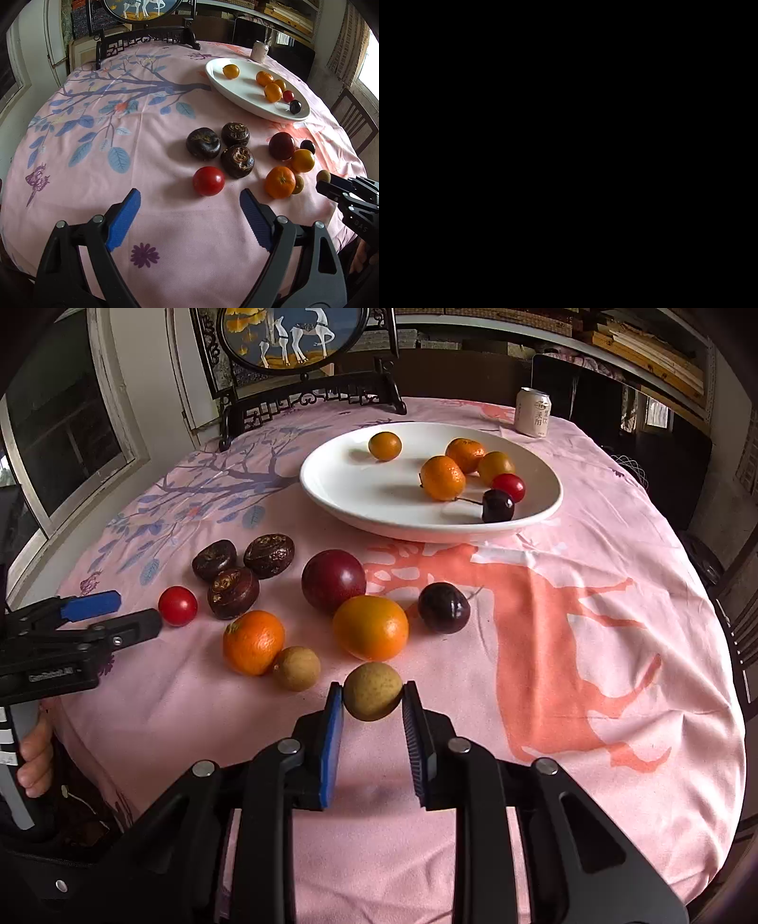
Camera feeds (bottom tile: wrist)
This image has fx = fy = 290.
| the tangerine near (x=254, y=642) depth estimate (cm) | 14.1 |
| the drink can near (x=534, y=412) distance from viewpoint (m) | 0.354 |
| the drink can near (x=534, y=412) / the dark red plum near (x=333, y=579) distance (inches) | 19.1 |
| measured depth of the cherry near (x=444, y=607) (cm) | 15.3 |
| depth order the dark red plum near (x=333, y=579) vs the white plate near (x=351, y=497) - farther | white plate |
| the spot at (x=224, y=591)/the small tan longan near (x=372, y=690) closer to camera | small tan longan near (x=372, y=690) |
